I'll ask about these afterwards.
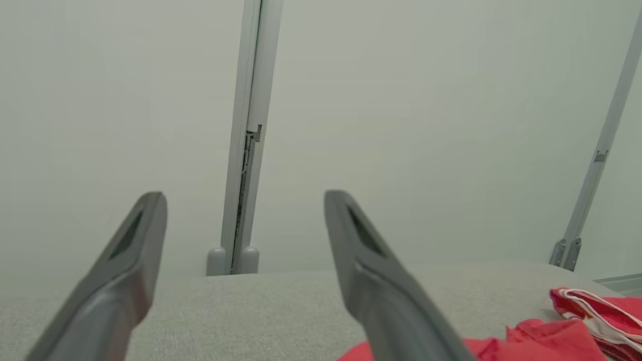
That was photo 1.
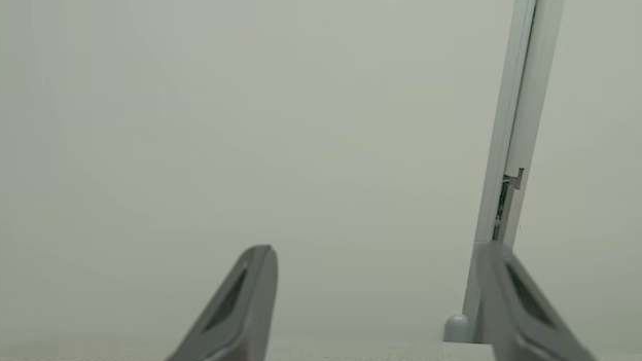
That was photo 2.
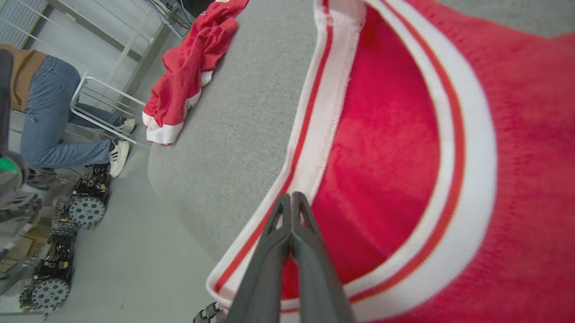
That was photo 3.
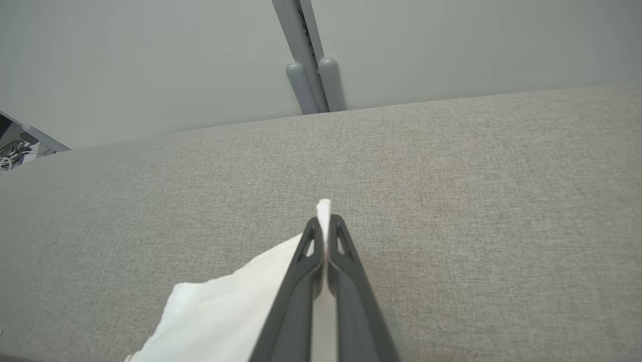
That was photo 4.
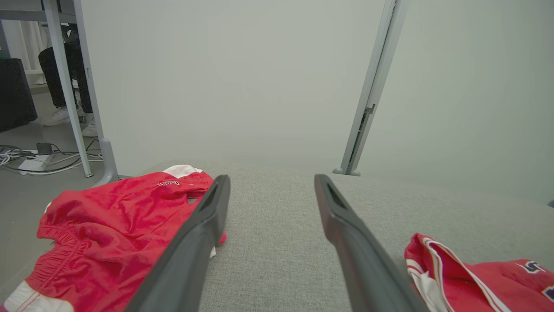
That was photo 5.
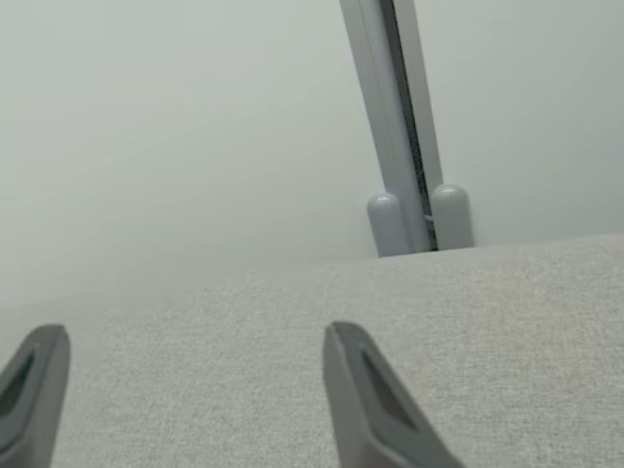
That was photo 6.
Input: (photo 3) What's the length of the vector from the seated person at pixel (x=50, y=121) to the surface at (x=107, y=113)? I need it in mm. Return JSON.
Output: {"estimate_mm": 551}
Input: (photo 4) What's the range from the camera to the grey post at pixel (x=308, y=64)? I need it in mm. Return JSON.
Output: {"estimate_mm": 506}
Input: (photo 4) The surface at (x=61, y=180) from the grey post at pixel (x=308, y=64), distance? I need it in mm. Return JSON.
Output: {"estimate_mm": 448}
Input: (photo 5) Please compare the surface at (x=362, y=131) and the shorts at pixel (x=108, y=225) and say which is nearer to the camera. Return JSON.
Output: {"estimate": "shorts at pixel (x=108, y=225)"}
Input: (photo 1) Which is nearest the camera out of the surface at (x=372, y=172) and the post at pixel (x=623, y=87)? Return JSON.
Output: {"estimate": "surface at (x=372, y=172)"}
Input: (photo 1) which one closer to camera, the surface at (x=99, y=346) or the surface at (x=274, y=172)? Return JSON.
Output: {"estimate": "surface at (x=99, y=346)"}
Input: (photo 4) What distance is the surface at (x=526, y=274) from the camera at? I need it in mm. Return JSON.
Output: {"estimate_mm": 131}
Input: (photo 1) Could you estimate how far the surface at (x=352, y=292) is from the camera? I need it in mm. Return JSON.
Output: {"estimate_mm": 85}
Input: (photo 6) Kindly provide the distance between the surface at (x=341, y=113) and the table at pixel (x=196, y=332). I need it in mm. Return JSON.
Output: {"estimate_mm": 372}
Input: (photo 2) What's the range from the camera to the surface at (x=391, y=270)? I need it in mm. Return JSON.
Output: {"estimate_mm": 801}
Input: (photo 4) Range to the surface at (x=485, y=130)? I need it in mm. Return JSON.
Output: {"estimate_mm": 191}
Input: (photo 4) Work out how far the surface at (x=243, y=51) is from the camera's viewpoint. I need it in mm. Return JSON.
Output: {"estimate_mm": 491}
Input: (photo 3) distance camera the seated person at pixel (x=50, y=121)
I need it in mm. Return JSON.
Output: {"estimate_mm": 1099}
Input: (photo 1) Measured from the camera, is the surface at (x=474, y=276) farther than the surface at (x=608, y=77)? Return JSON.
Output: {"estimate": false}
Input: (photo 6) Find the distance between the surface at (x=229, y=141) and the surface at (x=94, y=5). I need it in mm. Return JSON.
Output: {"estimate_mm": 214}
